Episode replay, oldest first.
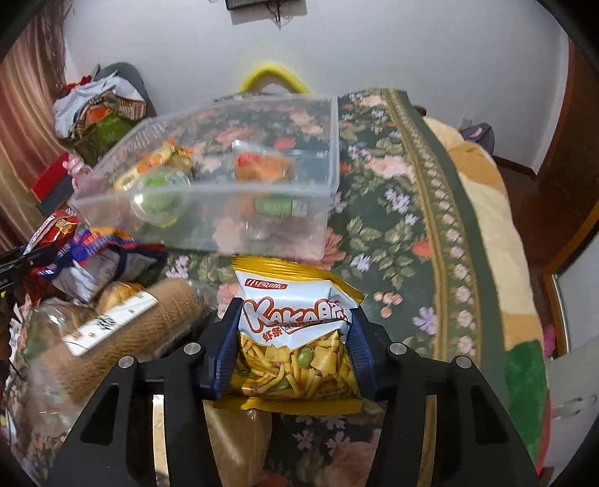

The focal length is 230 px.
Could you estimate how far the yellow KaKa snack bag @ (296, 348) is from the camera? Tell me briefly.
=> 9.0 centimetres or so.
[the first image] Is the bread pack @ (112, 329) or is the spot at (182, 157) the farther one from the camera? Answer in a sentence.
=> The spot at (182, 157) is further away.
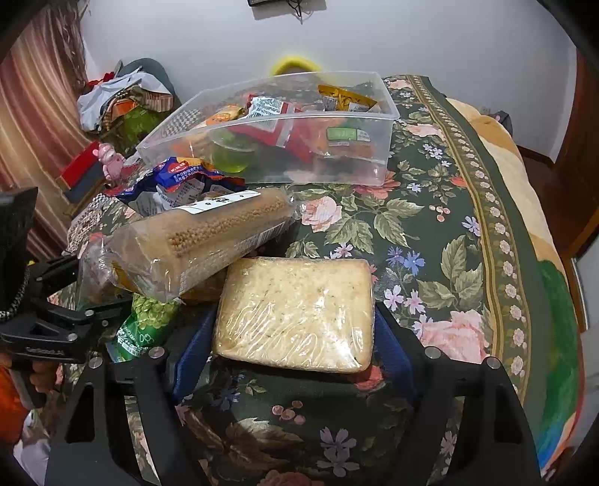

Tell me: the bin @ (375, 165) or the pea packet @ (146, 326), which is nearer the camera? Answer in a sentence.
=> The closer one is the pea packet.
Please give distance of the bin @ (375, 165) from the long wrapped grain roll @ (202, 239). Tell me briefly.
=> Around 14.7 centimetres, point to point.
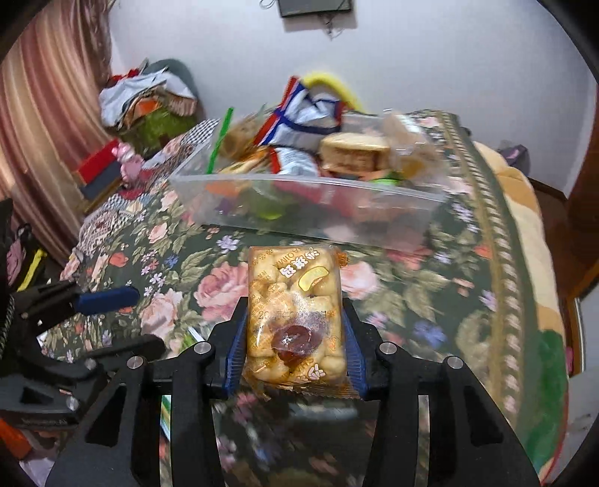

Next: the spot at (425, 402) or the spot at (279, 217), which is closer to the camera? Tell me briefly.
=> The spot at (425, 402).
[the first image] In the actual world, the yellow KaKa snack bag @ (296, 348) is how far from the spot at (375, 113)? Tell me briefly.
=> Somewhere around 42.9 centimetres.
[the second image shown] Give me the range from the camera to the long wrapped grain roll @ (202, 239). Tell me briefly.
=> About 9.3 centimetres from the camera.
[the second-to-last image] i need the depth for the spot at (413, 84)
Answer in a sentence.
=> It's about 38.0 centimetres away.
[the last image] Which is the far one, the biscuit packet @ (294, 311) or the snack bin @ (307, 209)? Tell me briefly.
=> The snack bin.
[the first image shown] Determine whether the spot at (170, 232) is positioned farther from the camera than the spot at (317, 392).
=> yes
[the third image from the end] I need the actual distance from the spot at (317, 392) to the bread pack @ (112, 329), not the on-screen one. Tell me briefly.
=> Looks like 9.8 centimetres.
